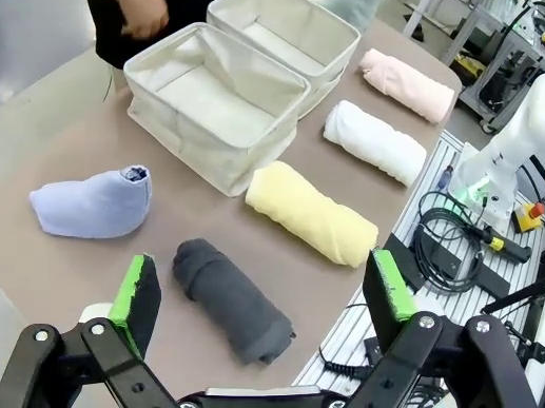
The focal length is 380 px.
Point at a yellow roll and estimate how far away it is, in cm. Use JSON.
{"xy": [312, 213], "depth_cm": 59.5}
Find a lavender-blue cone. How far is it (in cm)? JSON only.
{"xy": [95, 202], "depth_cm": 49.8}
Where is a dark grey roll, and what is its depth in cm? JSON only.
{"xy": [232, 300], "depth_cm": 49.3}
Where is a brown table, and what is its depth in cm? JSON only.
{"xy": [16, 255], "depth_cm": 52.4}
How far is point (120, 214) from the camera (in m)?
0.521
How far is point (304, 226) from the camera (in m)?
0.597
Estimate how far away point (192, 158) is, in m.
0.658
